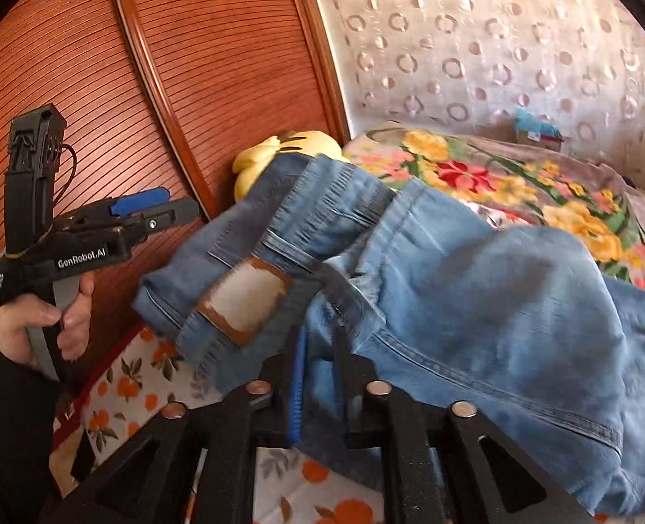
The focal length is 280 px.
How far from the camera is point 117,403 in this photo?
221mm

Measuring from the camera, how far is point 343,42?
155.2cm

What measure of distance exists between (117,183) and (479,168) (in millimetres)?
1107

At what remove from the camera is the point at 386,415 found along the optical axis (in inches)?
2.62

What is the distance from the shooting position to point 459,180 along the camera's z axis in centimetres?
80.6

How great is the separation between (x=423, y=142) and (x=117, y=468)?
1.172 metres

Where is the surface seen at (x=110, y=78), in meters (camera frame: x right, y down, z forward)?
(-0.512, -0.455, 0.427)

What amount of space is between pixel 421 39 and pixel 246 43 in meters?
1.250

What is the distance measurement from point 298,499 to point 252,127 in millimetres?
938

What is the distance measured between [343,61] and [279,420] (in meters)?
2.215

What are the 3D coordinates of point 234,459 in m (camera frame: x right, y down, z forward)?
(-0.020, 0.046, 0.051)

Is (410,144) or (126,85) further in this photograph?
(410,144)

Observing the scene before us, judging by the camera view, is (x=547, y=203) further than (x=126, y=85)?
Yes

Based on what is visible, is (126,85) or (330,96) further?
(330,96)

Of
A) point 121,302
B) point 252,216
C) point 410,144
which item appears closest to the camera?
point 252,216

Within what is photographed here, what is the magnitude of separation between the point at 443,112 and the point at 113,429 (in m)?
2.066

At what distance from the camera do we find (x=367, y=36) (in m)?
1.440

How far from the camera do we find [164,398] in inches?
8.58

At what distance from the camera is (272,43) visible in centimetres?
76.2

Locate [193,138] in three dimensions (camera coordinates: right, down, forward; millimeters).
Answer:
(-355, -344, 671)

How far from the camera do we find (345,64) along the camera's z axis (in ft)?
5.536

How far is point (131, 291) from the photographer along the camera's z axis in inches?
25.48

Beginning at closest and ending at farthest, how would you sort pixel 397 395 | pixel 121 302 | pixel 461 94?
pixel 397 395 < pixel 121 302 < pixel 461 94
